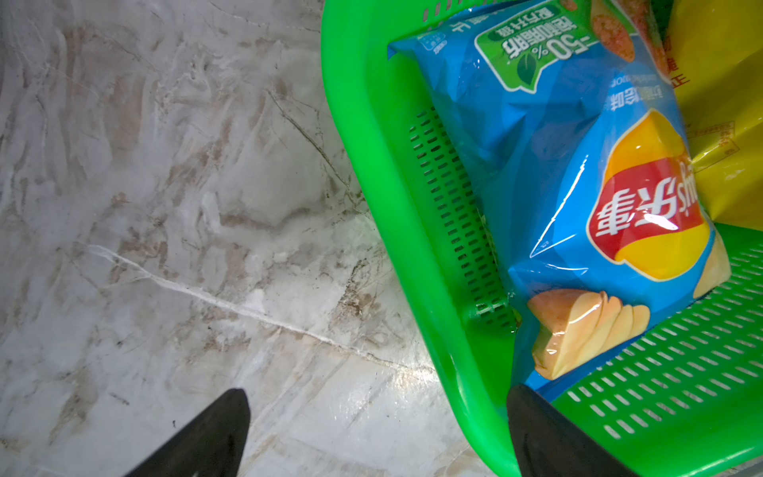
Prompt: How far should I advance the hand so its fingertips are level with the green basket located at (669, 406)?
(1) 14 mm (2) 26 mm
Response: 2

Prompt: Work out how far left or right the green basket is from the claw.
(1) left by 152 mm (2) right by 152 mm
Response: 2

Prompt: Left of the end effector or right of it, where's the blue chip bag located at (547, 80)?
(1) left (2) right
Response: 2

Prompt: My hand camera: how far up or down to the blue chip bag from my aim?
(1) up by 95 mm (2) down by 95 mm
Response: 1

